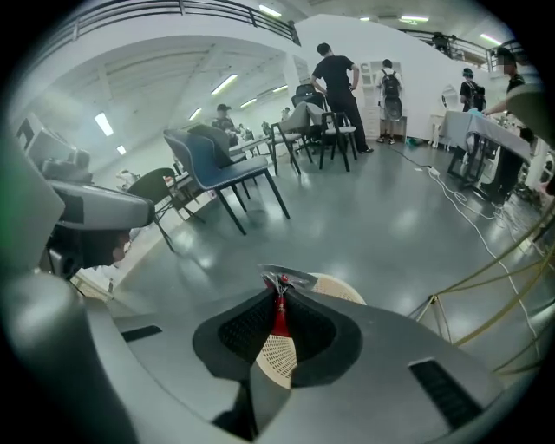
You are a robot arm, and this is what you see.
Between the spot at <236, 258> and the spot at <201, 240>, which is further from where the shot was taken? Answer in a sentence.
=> The spot at <201, 240> is more distant.
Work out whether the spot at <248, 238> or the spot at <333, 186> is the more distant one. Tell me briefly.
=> The spot at <333, 186>, by depth.
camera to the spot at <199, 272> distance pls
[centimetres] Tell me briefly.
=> Depth: 81 centimeters.
